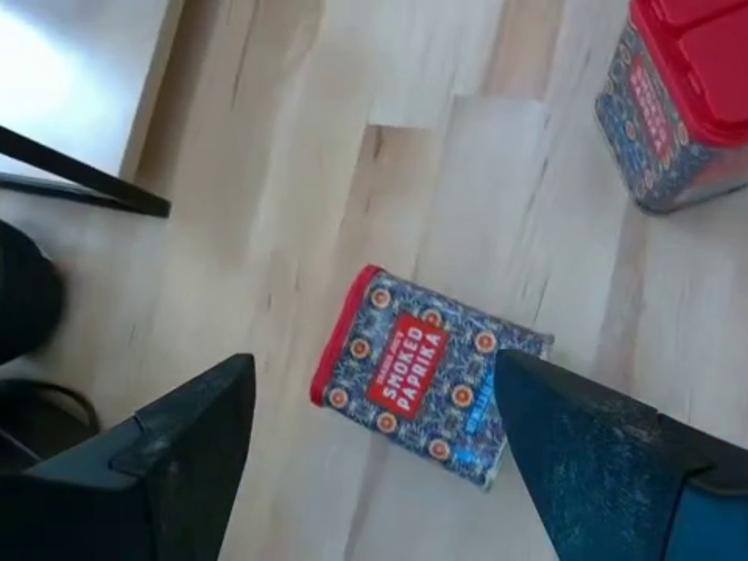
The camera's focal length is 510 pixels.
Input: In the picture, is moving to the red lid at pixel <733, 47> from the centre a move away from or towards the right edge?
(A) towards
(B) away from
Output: (A) towards
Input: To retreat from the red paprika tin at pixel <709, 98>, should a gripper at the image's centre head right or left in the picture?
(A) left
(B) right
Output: (A) left
